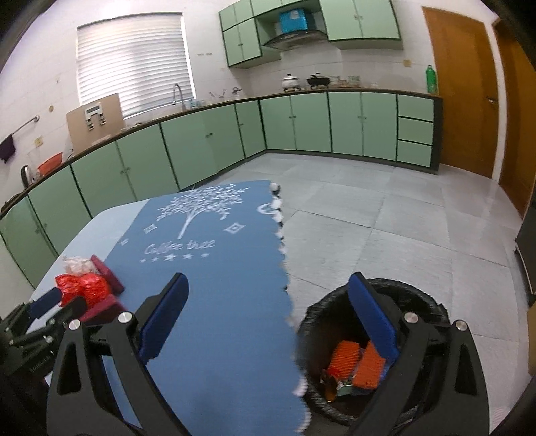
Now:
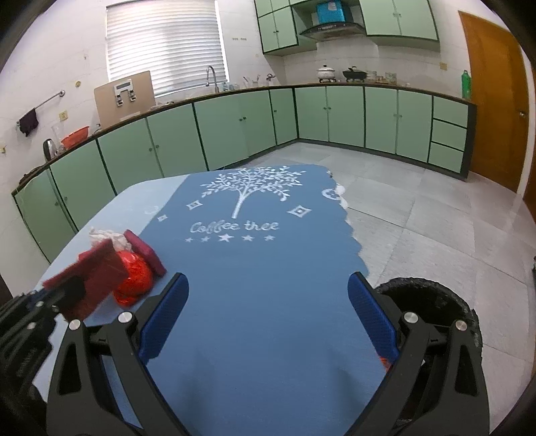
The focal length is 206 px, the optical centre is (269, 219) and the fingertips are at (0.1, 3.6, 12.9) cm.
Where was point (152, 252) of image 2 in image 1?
[110, 272]
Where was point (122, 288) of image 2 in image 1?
[89, 304]
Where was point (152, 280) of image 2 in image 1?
[113, 296]
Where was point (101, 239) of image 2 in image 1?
[72, 264]
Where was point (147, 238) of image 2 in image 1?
[111, 261]
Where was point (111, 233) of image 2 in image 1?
[79, 259]
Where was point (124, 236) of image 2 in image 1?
[90, 260]
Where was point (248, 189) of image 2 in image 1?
[195, 211]
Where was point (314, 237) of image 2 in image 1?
[243, 252]
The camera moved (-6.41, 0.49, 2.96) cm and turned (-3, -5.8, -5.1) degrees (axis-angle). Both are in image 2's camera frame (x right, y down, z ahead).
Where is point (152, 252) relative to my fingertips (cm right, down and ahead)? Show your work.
Same point in image 1: (110, 272)
Lens distortion: too large to triangulate
Estimated depth ≈ 19.9 cm
Right of the camera ≈ -12.9 cm
Down from the camera ≈ 3.6 cm
Offset = (right, down, depth) − fingertips = (-12.9, 3.6, 19.9) − (0.1, 3.6, 12.9) = (-13.0, 0.0, 7.0) cm
Is that point where the fingertips would close? no
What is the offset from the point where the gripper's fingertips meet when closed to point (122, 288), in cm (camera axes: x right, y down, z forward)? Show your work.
Same point in image 1: (89, 304)
Lens distortion: too large to triangulate
Estimated depth ≈ 17.1 cm
Right of the camera ≈ -15.9 cm
Down from the camera ≈ 7.5 cm
Offset = (right, down, depth) − fingertips = (-15.9, 7.5, 17.1) − (0.1, 3.6, 12.9) = (-16.0, 3.9, 4.2) cm
Is that point where the fingertips would close? no
